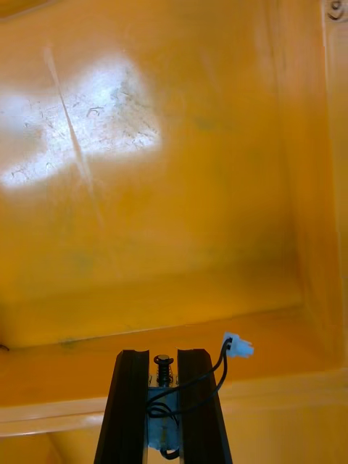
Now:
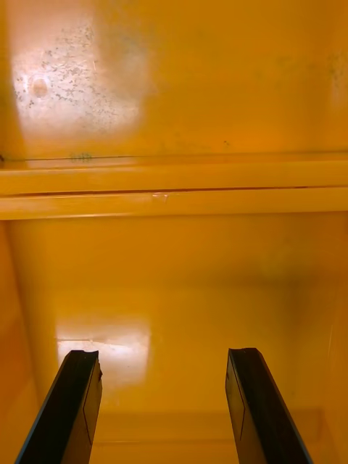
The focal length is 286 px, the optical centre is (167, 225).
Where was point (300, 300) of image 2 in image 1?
[279, 419]
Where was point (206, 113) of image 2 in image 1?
[156, 298]
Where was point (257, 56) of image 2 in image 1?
[188, 251]
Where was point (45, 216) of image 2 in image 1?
[41, 429]
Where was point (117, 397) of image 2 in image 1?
out of view
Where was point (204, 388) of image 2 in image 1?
out of view
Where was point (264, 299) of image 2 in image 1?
[245, 421]
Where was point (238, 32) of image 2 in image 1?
[166, 237]
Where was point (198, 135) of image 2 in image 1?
[154, 314]
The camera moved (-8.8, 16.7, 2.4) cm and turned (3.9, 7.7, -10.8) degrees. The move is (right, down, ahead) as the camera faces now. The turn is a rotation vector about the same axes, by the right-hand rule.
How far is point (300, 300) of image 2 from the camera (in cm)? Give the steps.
In image 1: (279, 419)
Lens distortion: too large to triangulate
Depth by eye: about 26.4 cm
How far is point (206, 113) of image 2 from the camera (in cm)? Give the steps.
In image 1: (156, 298)
Lens distortion: small
Without the rotation = (156, 298) rotated by (-3.9, -7.7, 10.8) degrees = (101, 313)
Disparity in y = 313 - 113 = 200 px
Pixels from centre = 313 - 225 = 88 px
Depth = (focal length * move down - pixels from centre * move ahead) / disparity = (286 * 16.7 - 88 * 2.4) / 200 = (4776.2 - 211.2) / 200 = 4565 / 200 = 22.8 cm
